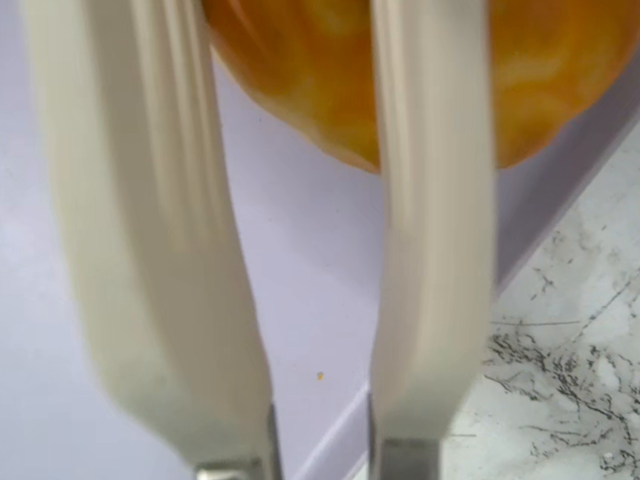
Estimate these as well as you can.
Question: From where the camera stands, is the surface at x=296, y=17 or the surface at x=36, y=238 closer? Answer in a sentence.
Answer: Measured from the camera, the closer of the surface at x=296, y=17 and the surface at x=36, y=238 is the surface at x=296, y=17.

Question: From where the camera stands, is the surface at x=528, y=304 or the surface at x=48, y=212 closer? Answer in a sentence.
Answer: Measured from the camera, the closer of the surface at x=528, y=304 and the surface at x=48, y=212 is the surface at x=48, y=212.

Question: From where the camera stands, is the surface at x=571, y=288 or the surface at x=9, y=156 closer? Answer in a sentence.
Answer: Measured from the camera, the closer of the surface at x=571, y=288 and the surface at x=9, y=156 is the surface at x=9, y=156.

